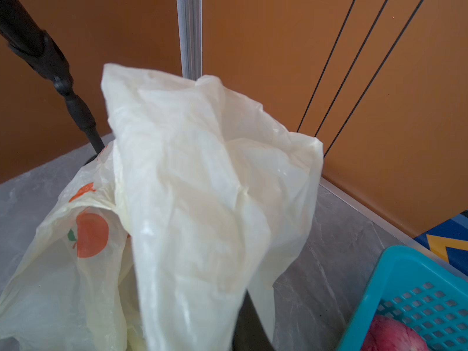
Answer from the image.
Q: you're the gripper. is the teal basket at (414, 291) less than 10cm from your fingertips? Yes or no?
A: no
